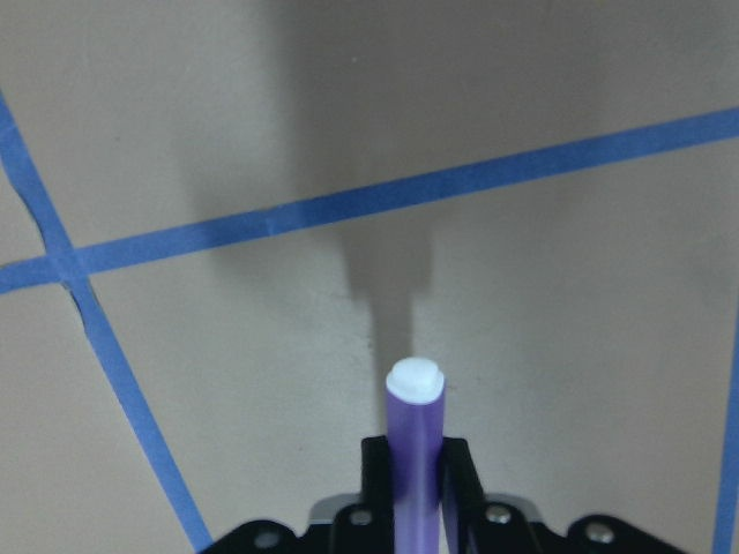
Q: How far into the scene is the point at (210,192), counting from the camera in millimeters? No need to be exact.
A: about 177 millimetres
Q: What is the direct line distance between the point at (470,283) and the point at (210,192) in millimeters? No need to be exact.
A: about 97 millimetres
Q: Please compare the point at (385,103) and the point at (470,283) and say which is nearer to the camera.
A: the point at (385,103)
Q: Which is the more faraway one, the point at (312,170) or the point at (213,391)?
A: the point at (213,391)
Q: Say how far the point at (312,170) is from the point at (385,103). (in millimeters) No need to be exact.
A: about 32 millimetres
Q: Estimate, in the real 3D scene, the distance from the point at (17,358) to the point at (213,391). (in millimeters) No need to be exact.
A: about 72 millimetres
Q: Report the depth value at the point at (634,388). (in millimeters) No need to be exact.
A: about 221 millimetres
Q: distance from camera to the point at (17,358) in millimeters? No need to be exact.
A: about 199 millimetres
